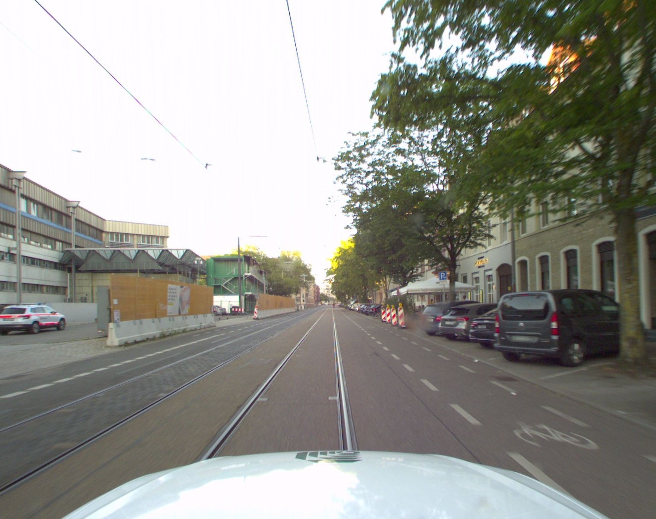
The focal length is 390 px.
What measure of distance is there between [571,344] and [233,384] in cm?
745

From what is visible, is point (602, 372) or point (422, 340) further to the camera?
point (422, 340)

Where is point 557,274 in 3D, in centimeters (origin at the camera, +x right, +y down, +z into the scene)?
(1081, 74, 1868)

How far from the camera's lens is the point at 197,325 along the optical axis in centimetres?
2595

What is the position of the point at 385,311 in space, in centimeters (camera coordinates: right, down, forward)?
(462, 424, 3153)

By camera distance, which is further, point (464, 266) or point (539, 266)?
point (464, 266)

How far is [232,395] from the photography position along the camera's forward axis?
21.1 feet

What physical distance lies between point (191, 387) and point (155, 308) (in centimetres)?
1428

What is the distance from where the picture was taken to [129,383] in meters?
7.81

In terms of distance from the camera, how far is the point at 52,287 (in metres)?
49.3

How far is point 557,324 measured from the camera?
8.64m

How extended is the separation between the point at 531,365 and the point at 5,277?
48.9m

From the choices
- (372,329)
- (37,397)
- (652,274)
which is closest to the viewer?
(37,397)

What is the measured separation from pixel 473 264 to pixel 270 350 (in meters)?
21.2

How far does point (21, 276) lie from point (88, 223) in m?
18.7

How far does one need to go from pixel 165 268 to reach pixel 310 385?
55.9m

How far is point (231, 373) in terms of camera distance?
8654 millimetres

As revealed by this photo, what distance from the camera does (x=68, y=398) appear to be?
661cm

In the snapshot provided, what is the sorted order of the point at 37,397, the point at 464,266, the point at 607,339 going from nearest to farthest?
the point at 37,397
the point at 607,339
the point at 464,266

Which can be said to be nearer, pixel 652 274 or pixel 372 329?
pixel 652 274

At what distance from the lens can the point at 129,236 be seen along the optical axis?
223 ft

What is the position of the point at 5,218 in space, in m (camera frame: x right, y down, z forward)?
(-33.18, -4.03, 40.59)

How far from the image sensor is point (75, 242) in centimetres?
5502
